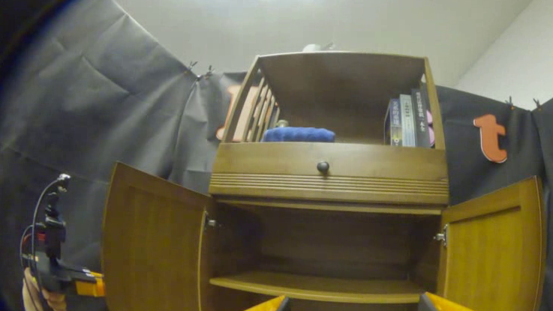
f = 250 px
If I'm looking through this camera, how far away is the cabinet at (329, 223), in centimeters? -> 77.2 centimeters.
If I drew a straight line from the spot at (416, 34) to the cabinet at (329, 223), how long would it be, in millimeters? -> Just about 2335 millimeters.
